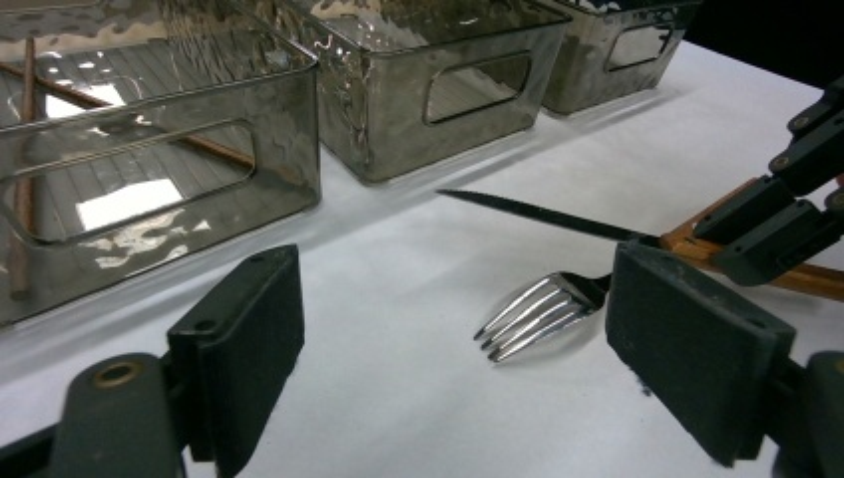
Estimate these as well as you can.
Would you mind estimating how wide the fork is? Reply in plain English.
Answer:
It's about 0.9 inches across.
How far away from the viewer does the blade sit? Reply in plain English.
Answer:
I'd estimate 9.0 inches.
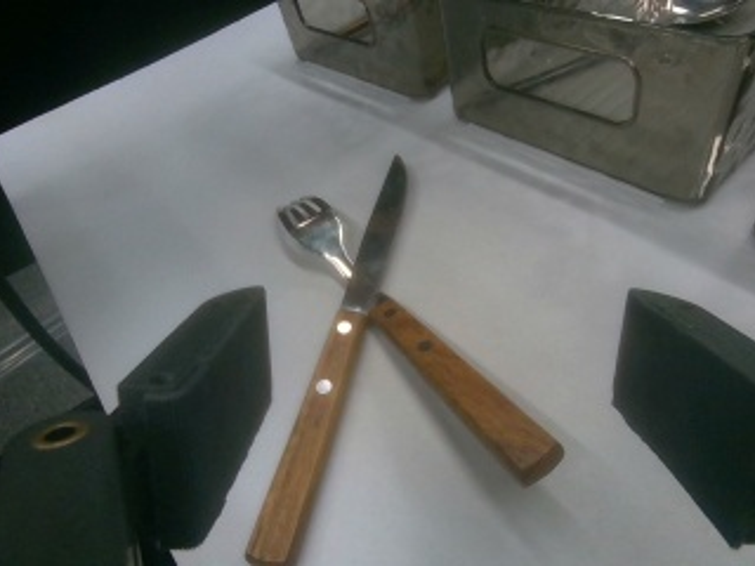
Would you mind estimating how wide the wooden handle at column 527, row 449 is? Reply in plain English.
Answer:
It's about 0.6 inches across.
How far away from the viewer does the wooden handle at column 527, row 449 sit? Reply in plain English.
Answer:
I'd estimate 5.7 inches.
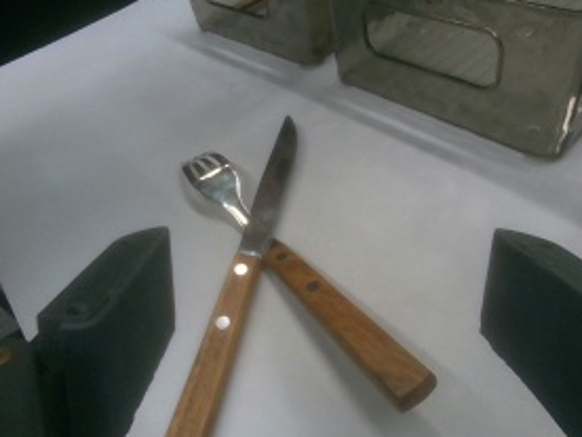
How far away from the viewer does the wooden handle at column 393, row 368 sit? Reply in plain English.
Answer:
I'd estimate 5.9 inches.
